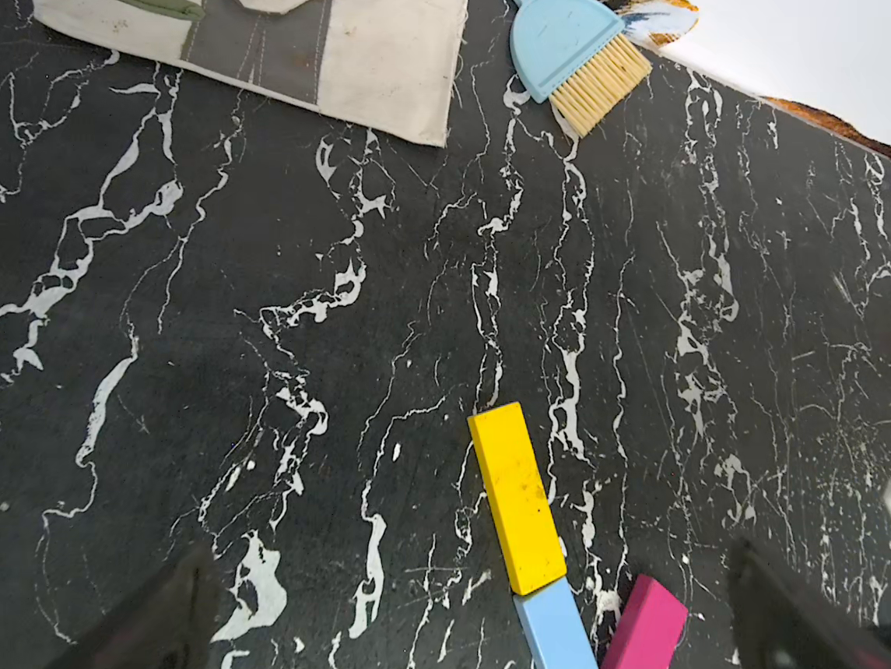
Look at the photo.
From the wrist camera, does the magenta block located at (x=636, y=663) show up left or right of the gripper? Answer: Pretty sure it's right.
How far into the scene is the magenta block located at (x=636, y=663), counting from the camera? Answer: Approximately 28 centimetres.
Under 30 centimetres from my fingertips to the yellow block located at (x=501, y=438)? (Y/N) Answer: Y.
To aim at the magenta block located at (x=636, y=663), must I shift up or down in what my camera sees? Answer: It's down.
